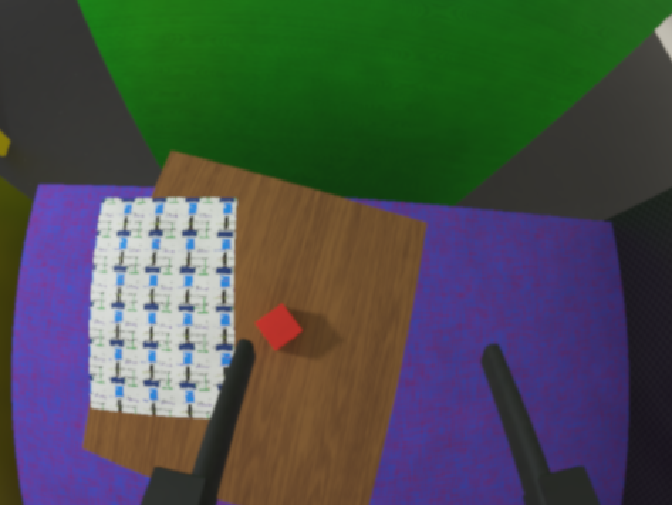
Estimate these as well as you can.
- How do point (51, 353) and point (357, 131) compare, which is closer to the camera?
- point (51, 353)
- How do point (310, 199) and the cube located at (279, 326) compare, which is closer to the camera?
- the cube located at (279, 326)
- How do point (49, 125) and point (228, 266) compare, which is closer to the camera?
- point (228, 266)
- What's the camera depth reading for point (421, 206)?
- approx. 54.0 centimetres
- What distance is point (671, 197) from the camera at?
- approx. 45.2 centimetres
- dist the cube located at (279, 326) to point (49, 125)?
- approx. 184.2 centimetres
